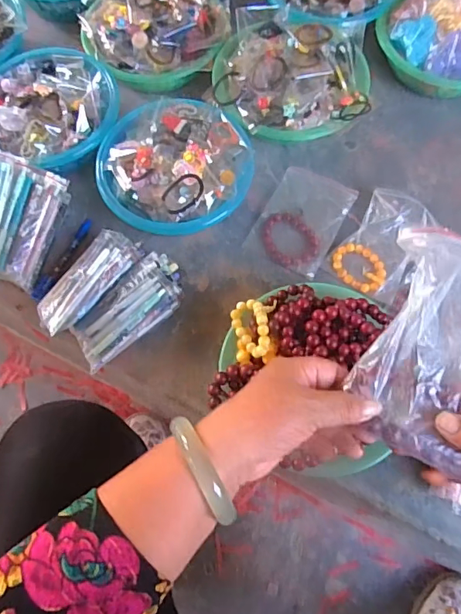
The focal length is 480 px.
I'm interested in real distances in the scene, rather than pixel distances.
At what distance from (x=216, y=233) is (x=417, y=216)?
0.964 ft

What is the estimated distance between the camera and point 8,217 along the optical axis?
0.643 metres

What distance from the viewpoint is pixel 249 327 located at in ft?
1.973

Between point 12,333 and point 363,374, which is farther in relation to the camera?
point 12,333

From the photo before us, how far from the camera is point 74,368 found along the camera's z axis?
0.851 meters

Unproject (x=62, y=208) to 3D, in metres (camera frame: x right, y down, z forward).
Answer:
(-0.256, -0.147, 0.714)

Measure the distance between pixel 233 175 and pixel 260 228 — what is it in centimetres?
9.3

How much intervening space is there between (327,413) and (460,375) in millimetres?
99

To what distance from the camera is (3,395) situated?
0.821 m

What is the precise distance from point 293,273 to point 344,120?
9.63 inches

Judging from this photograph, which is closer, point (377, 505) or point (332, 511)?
point (377, 505)

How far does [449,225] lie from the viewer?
0.746 m

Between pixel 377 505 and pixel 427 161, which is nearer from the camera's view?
pixel 377 505

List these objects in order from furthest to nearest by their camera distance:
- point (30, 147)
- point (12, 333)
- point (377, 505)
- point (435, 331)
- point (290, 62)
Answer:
1. point (12, 333)
2. point (290, 62)
3. point (30, 147)
4. point (377, 505)
5. point (435, 331)

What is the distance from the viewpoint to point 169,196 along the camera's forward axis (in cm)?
66.8

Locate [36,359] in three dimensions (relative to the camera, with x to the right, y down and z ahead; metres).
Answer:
(-0.357, 0.098, 0.852)

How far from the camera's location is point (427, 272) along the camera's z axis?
347mm

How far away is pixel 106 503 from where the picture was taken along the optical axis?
0.949ft

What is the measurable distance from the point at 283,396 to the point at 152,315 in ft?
1.220

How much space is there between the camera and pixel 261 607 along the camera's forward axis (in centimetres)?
71.9

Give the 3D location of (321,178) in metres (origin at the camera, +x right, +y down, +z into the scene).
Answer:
(0.142, -0.204, 0.784)

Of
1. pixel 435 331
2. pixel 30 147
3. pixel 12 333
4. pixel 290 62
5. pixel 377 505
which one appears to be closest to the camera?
pixel 435 331

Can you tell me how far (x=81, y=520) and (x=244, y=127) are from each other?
605mm
